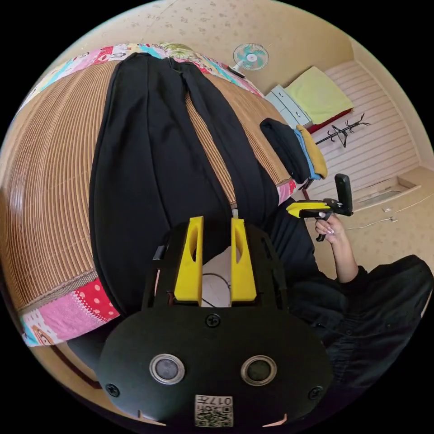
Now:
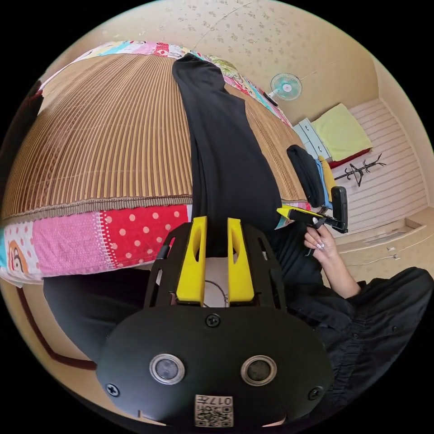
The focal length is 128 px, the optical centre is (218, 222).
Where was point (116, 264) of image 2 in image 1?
[106, 320]
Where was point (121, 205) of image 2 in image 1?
[84, 280]
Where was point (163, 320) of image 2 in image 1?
on the gripper
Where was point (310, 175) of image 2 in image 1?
[290, 150]
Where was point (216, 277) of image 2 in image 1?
[214, 268]
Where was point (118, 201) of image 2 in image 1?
[80, 278]
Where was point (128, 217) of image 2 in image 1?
[94, 288]
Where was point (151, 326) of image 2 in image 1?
on the gripper
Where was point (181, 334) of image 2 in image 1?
on the gripper
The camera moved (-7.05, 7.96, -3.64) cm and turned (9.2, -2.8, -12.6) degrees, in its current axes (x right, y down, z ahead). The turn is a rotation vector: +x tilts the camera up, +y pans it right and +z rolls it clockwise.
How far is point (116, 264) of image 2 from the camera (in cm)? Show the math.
Same point in image 1: (106, 320)
Lens distortion: too large to triangulate
Estimated depth ≈ 14.8 cm
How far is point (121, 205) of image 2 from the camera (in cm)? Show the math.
Same point in image 1: (84, 280)
Lens distortion: too large to triangulate
Estimated depth ≈ 14.3 cm
